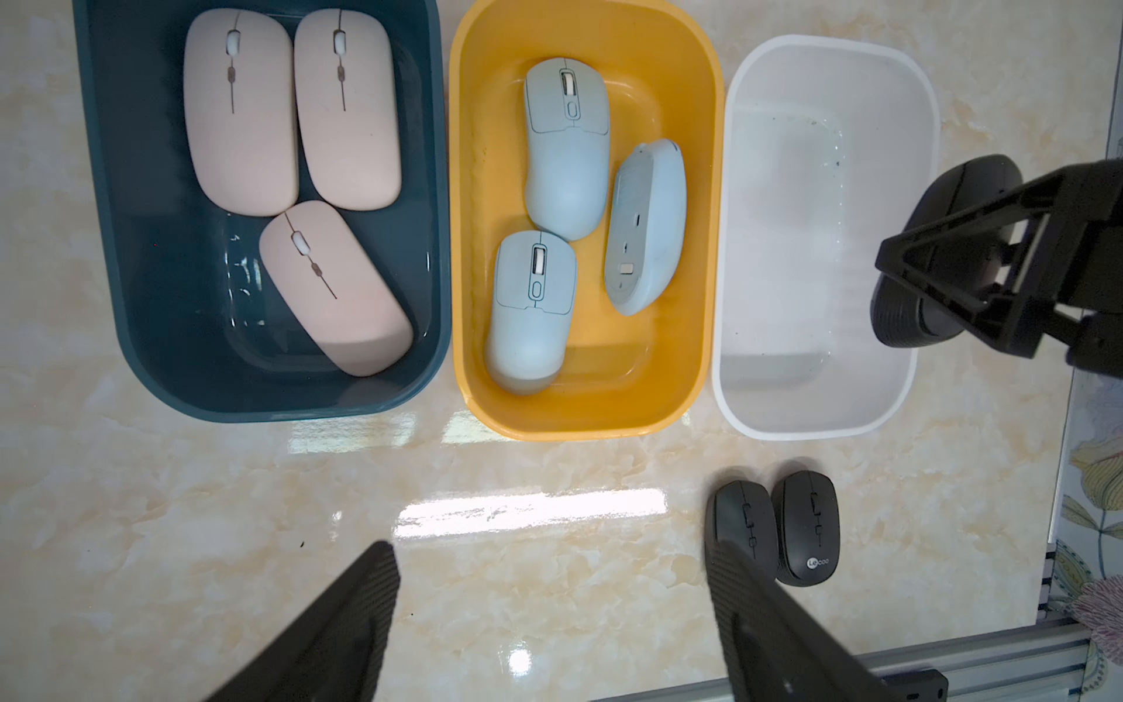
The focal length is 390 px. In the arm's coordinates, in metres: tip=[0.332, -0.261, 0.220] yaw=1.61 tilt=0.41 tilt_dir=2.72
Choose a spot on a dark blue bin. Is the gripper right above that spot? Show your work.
Dark blue bin: pixel (103, 212)
Spot straight below the gripper: (507, 391)
Gap right in the picture ≈ -0.196 m
Gap up in the picture ≈ 0.102 m
Picture right, in the arm's axes = (cos(yaw), sin(yaw)) = (cos(1.61), sin(1.61)) = (-0.039, 0.999)
Picture up, in the arm's axes = (-sin(yaw), cos(yaw)) = (-0.999, -0.039)
Move = gap right · picture right + gap up · picture up = -0.196 · (-0.039, 0.999) + 0.102 · (-0.999, -0.039) = (-0.094, -0.200) m
Goal = tip + move = (0.332, -0.261) + (-0.094, -0.200) = (0.238, -0.461) m
Distance to move = √((-0.094)² + (-0.200)²) = 0.221 m
Lined up (within 0.02 m)? 0.221 ≥ 0.02, so no
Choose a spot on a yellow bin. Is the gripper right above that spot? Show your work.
Yellow bin: pixel (709, 244)
Spot straight below the gripper: (507, 391)
Gap right in the picture ≈ 0.125 m
Gap up in the picture ≈ 0.093 m
Picture right, in the arm's axes = (cos(yaw), sin(yaw)) = (cos(1.61), sin(1.61)) = (-0.039, 0.999)
Picture up, in the arm's axes = (-sin(yaw), cos(yaw)) = (-0.999, -0.039)
Move = gap right · picture right + gap up · picture up = 0.125 · (-0.039, 0.999) + 0.093 · (-0.999, -0.039) = (-0.098, 0.121) m
Goal = tip + move = (0.332, -0.261) + (-0.098, 0.121) = (0.234, -0.140) m
Distance to move = √((-0.098)² + 0.121²) = 0.156 m
Lined up (within 0.02 m)? 0.156 ≥ 0.02, so no
